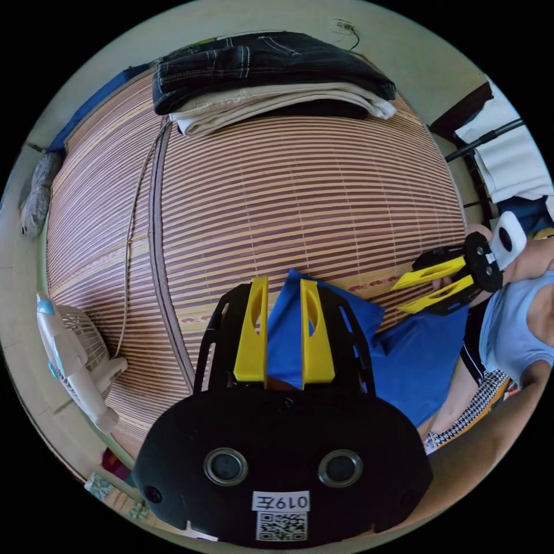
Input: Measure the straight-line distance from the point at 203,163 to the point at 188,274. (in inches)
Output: 9.8 inches
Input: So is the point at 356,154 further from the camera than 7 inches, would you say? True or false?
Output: true
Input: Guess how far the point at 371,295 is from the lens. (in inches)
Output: 12.8 inches
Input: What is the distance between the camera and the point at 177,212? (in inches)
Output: 11.5 inches
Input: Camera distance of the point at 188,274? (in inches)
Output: 12.1 inches
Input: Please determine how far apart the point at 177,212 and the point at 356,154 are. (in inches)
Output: 16.8 inches
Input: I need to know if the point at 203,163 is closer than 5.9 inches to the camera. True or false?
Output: false
